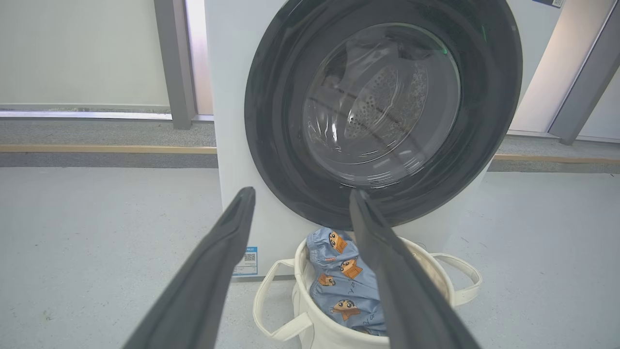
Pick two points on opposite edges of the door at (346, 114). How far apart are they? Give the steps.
Real size ≈ 47.4 cm
Endpoints: (244, 114), (513, 114)
Size in pixels = 513 - 244 = 269 px
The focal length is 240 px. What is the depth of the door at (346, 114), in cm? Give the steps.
Depth = focal length · real size / size in pixels = 240 · 47.4 / 269 = 42.3 cm
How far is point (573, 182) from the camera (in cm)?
133.9
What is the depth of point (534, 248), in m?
0.852
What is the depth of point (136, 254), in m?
0.685
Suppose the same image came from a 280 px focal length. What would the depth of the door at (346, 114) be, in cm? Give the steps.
Depth = focal length · real size / size in pixels = 280 · 47.4 / 269 = 49.3 cm
